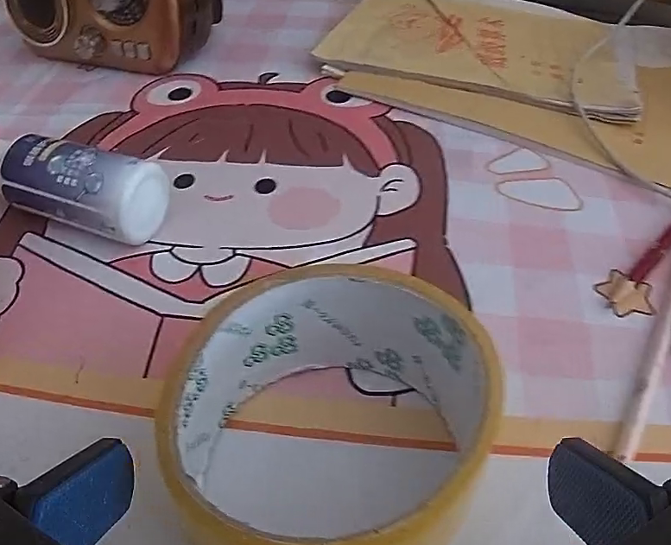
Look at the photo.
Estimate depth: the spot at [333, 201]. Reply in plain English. Roughly 271mm from the viewpoint.
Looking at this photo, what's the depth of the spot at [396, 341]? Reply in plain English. 193mm, roughly.
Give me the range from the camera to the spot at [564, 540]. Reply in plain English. The camera is 165mm from the spot at [564, 540].
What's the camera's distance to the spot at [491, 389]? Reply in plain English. It's about 139mm away.
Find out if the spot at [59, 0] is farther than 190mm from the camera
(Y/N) Y
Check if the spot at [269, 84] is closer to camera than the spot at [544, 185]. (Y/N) N
